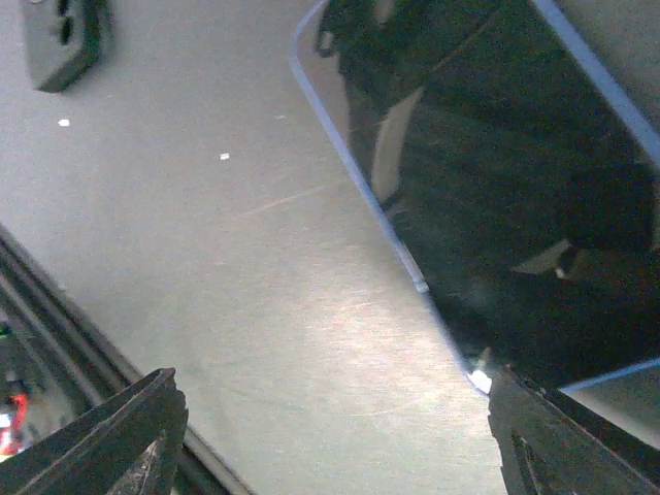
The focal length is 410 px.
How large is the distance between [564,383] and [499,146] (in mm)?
70

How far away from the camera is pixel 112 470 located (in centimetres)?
6.7

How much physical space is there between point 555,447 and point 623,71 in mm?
96

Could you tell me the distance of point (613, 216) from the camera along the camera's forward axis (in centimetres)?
10.5

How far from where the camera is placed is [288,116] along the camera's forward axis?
165 mm

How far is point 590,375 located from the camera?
0.358ft

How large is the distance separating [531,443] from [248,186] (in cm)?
14.2

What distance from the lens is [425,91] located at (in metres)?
0.133

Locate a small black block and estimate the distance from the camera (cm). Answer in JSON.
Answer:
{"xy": [60, 41], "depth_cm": 23.9}

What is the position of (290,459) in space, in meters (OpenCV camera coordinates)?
(-0.015, 0.091, 0.174)

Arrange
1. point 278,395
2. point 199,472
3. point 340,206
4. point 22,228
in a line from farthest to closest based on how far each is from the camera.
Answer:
1. point 22,228
2. point 199,472
3. point 278,395
4. point 340,206

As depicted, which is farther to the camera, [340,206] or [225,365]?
[225,365]

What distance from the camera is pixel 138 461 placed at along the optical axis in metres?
0.079

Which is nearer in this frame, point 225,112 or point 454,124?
point 454,124

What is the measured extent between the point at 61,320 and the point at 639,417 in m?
0.320

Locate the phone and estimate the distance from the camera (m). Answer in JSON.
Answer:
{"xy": [495, 196], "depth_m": 0.122}

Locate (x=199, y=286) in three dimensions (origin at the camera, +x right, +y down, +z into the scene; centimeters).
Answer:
(-6.3, 1.9, 20.1)

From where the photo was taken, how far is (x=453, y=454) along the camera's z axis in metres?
0.134

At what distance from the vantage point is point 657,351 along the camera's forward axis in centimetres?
10.1
